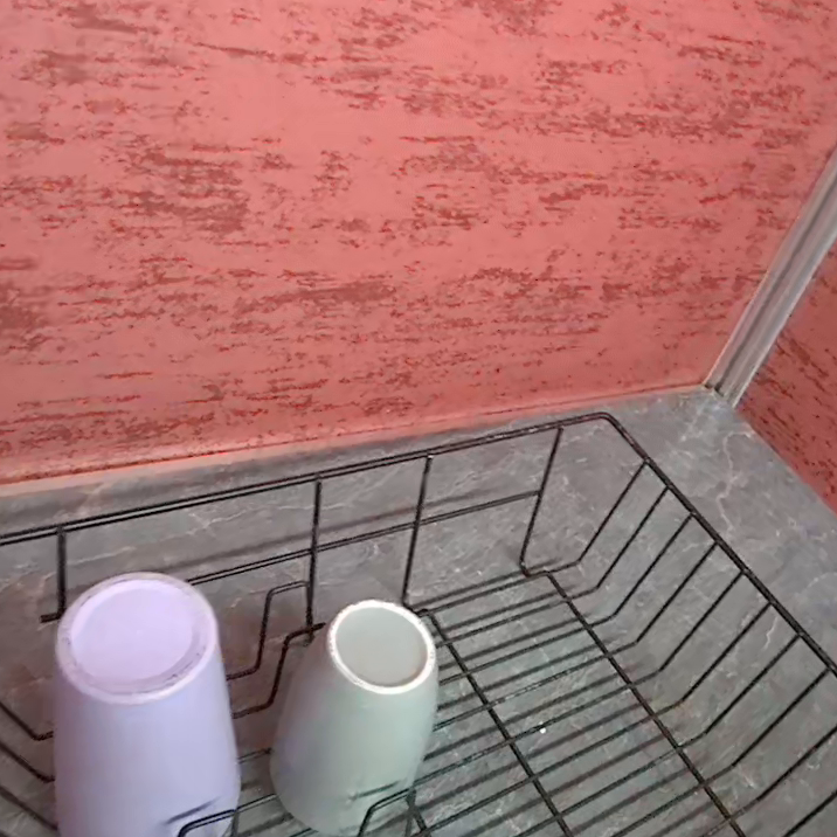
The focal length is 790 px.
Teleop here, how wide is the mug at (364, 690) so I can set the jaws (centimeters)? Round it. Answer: 7 centimeters, roughly.
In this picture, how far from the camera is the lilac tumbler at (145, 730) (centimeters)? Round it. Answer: That's 31 centimeters.
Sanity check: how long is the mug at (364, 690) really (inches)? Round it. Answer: Best guess, 5 inches.
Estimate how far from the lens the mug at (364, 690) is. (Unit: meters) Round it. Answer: Somewhere near 0.36 meters.
